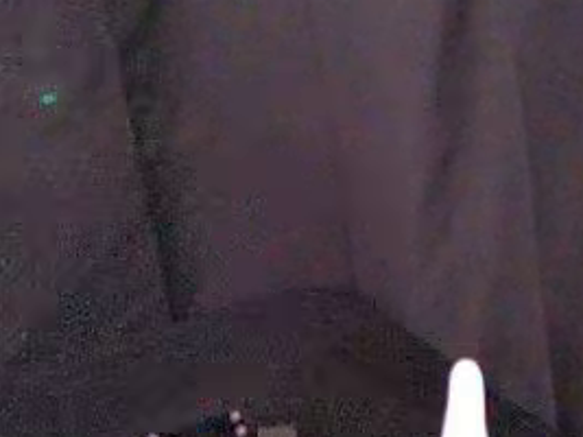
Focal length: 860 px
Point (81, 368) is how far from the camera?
The estimated depth of point (81, 368) from the camera is 82.4 centimeters.

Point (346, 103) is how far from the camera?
The estimated depth of point (346, 103) from the camera is 86.0 centimeters.

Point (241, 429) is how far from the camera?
The estimated depth of point (241, 429) from the camera is 44.2 centimeters.

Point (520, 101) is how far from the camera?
The estimated depth of point (520, 101) from the camera is 86.7 centimeters.

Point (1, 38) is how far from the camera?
The estimated depth of point (1, 38) from the camera is 75.1 centimeters.

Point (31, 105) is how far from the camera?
The estimated depth of point (31, 105) from the camera is 77.7 centimeters.

